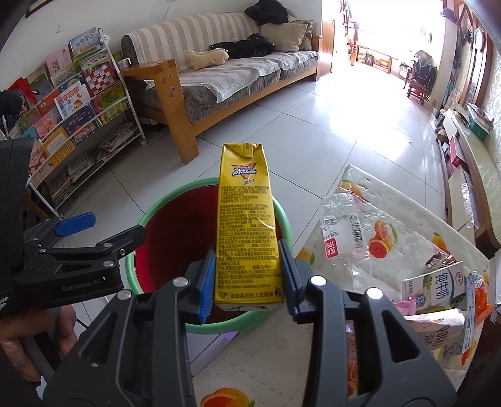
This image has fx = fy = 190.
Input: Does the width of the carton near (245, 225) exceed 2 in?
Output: no
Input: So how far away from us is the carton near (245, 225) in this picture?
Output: ~4.5 in
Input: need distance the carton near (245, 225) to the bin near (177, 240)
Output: ~11.6 in
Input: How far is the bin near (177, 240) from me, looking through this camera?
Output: ~14.3 in
